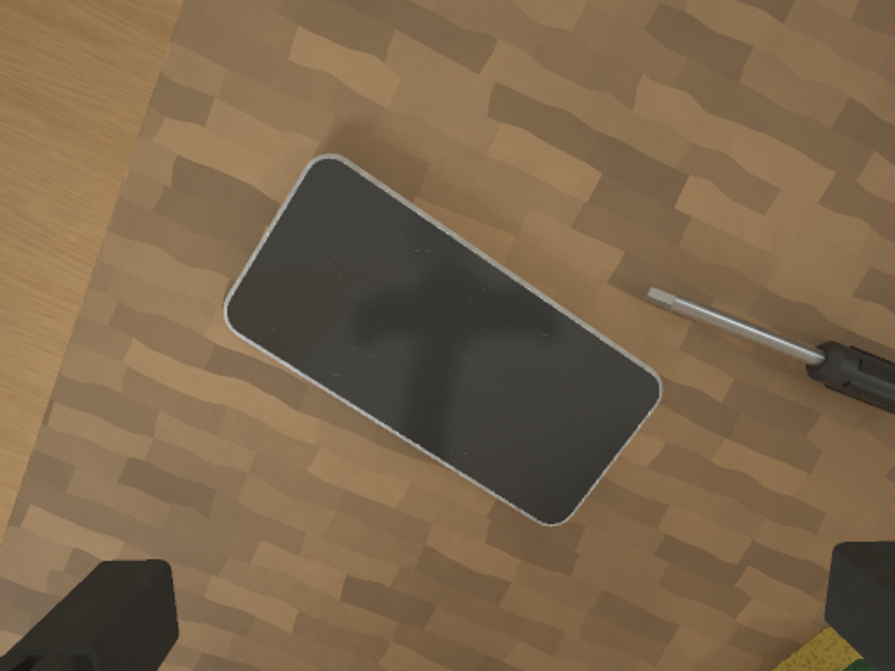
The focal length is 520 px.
**Question:** Approach-axis distance from fingertips to the phone seen at <439, 343>, please.
A. 12.0 cm
B. 6.7 cm
C. 3.8 cm
**Answer:** A

**Question:** Am I to the right of the screwdriver seen at <822, 360>, meaning I should slide left?
A. No
B. Yes
**Answer:** A

**Question:** Is the gripper pointing at the phone seen at <439, 343> tightly enough, meaning within 4 cm?
A. Yes
B. No
**Answer:** A

**Question:** How far ahead, along the approach direction, is the screwdriver seen at <822, 360> from the gripper fingers?
A. 16.1 cm
B. 11.5 cm
**Answer:** B

**Question:** How much reach is still needed along the approach axis to get level with the point at <226, 259>?
A. 42.5 cm
B. 12.8 cm
C. 23.3 cm
**Answer:** B

